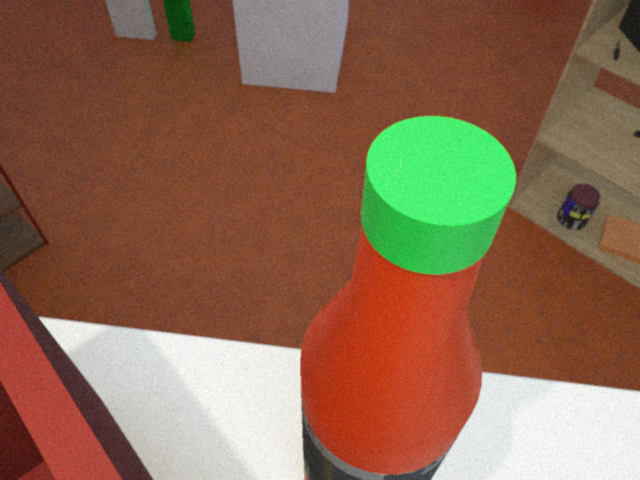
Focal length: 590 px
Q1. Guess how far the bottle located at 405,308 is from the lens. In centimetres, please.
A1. The depth is 13.8 centimetres.

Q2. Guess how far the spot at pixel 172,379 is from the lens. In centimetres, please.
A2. Roughly 33.6 centimetres.

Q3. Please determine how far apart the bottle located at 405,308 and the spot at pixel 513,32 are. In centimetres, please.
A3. About 213.3 centimetres apart.

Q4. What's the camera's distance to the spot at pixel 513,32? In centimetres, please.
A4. The camera is 203.6 centimetres from the spot at pixel 513,32.

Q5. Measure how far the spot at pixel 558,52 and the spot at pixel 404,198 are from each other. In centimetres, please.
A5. It comes to 210.6 centimetres.

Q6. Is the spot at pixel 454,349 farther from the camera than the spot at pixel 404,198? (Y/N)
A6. Y

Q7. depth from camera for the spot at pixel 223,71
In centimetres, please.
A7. It's roughly 189.4 centimetres from the lens.

